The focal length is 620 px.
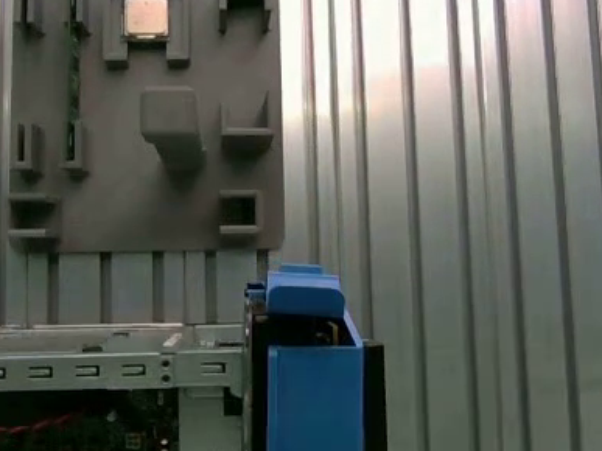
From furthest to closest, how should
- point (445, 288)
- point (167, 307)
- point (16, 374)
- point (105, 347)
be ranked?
point (445, 288), point (167, 307), point (105, 347), point (16, 374)

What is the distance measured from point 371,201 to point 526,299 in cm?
14.3

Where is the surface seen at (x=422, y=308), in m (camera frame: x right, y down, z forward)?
(0.093, 0.064, 0.482)

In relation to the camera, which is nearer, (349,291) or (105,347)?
(105,347)

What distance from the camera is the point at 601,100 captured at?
512 millimetres

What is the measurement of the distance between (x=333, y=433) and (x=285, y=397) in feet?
0.04

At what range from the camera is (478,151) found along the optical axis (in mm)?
497

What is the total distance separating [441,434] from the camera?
477 millimetres

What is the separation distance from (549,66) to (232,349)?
0.37 meters

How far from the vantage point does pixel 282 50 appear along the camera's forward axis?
0.49 metres

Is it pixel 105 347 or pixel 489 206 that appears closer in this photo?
pixel 105 347

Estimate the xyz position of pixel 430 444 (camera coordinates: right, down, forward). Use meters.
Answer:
(0.097, 0.166, 0.475)

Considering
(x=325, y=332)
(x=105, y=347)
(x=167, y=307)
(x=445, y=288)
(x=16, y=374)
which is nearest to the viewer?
(x=325, y=332)

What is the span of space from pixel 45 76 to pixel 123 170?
93mm

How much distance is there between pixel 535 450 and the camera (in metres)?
0.48

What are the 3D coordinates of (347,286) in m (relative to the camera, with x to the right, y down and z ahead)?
(0.035, 0.047, 0.476)

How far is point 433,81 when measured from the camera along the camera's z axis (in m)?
0.50

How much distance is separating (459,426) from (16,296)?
0.35m

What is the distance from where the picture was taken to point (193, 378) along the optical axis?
11.45 inches

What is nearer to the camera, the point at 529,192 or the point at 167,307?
the point at 167,307

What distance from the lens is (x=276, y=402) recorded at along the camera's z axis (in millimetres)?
125

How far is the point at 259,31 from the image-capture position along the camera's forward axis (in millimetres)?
478

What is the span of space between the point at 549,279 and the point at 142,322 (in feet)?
1.04
